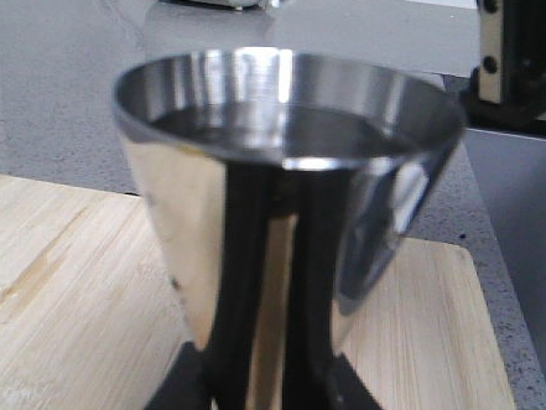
Q: I wonder if the spot at pixel (492, 195) is further away from the camera than the spot at pixel (523, 97). True or false?
A: true
Q: Give an estimate of the distance between the spot at pixel (364, 377) and the spot at pixel (379, 351). Give it in centimeters.
A: 1.9
Q: How far are the spot at pixel (523, 97) and the spot at pixel (102, 244) from each other (centimeters)?
A: 20.7
Q: How far is it from the spot at pixel (171, 223) over to the spot at pixel (492, 195) (centimeters)?
A: 78.4
Q: in the picture how much farther away the spot at pixel (364, 377) is than the spot at pixel (483, 120)
Give it in centimeters.
A: 7.2
